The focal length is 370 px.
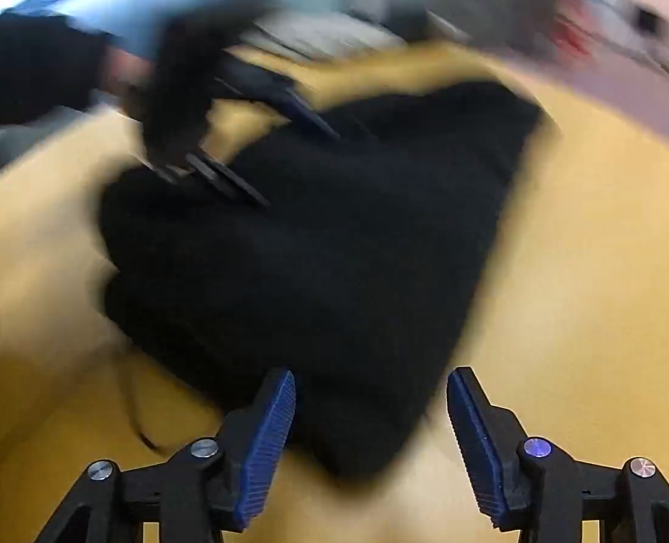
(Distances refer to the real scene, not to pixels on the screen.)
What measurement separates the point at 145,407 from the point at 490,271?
237mm

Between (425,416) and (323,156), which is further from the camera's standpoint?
(323,156)

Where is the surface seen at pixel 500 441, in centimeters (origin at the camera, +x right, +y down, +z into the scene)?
(3.9, 4.1, 7.7)

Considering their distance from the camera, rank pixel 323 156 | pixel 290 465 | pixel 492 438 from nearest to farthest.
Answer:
1. pixel 492 438
2. pixel 290 465
3. pixel 323 156

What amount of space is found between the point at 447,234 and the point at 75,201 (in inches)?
14.62

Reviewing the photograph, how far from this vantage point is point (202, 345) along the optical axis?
0.193m

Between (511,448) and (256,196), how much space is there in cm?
21.9

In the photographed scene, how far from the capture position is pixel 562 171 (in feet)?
1.025

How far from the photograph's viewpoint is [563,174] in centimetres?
30.9

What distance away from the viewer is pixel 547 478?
0.195ft

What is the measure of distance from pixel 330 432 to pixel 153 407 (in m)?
0.108

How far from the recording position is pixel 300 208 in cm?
24.5

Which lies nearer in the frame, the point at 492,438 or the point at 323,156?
the point at 492,438

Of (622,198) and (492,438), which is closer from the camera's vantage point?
(492,438)

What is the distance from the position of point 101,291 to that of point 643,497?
303 millimetres

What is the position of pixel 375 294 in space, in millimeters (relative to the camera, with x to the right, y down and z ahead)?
(22, 13, 202)

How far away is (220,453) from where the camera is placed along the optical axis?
0.075m

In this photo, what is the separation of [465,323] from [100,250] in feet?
0.960

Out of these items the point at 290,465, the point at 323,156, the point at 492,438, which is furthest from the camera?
the point at 323,156

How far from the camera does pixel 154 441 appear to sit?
0.178 meters

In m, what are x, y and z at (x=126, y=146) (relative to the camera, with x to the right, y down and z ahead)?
(-0.258, -0.152, 0.390)

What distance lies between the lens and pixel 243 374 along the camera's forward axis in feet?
0.600

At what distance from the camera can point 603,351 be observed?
0.191 m
